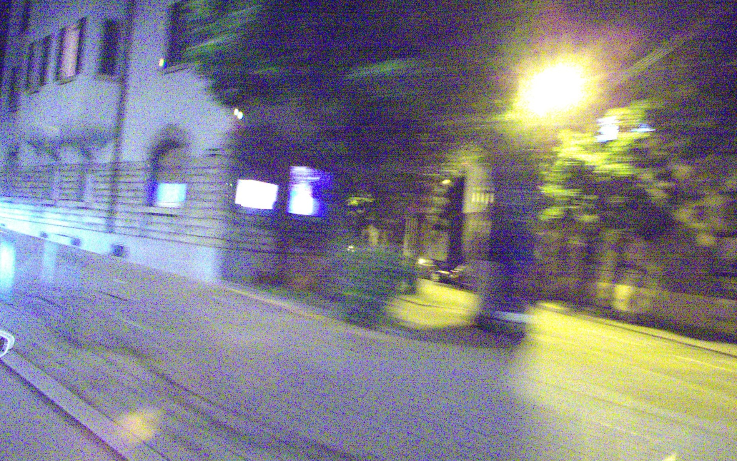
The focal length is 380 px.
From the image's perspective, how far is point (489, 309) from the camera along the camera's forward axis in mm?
8280

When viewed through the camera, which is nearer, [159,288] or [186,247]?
[159,288]

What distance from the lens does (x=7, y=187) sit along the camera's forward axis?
15696 mm

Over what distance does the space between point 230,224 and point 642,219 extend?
14.6 m

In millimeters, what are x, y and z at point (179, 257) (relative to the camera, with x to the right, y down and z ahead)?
(-4522, 629, 9075)

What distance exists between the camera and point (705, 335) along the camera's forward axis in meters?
13.5

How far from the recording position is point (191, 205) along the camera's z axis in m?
9.10

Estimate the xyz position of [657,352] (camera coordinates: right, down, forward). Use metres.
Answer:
(7.44, 3.02, 9.64)

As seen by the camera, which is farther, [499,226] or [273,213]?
[273,213]

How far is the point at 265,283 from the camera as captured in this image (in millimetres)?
9048

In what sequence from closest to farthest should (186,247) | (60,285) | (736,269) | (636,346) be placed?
(60,285) → (186,247) → (636,346) → (736,269)

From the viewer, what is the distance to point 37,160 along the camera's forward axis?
14.0 m

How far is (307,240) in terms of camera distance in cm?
995

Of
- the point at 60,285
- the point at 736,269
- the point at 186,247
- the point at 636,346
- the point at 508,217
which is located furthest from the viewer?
the point at 736,269

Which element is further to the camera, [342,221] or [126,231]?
[126,231]

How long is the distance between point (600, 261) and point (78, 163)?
2301 cm

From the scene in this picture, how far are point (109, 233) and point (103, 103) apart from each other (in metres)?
3.56

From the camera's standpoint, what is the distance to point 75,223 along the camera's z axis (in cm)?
1214

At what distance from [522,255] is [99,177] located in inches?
477

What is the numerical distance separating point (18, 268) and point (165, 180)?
362cm

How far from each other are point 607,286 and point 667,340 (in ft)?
23.1

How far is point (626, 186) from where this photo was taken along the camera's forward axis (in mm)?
13407

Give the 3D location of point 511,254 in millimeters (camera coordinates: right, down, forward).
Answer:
(3095, 493, 8155)
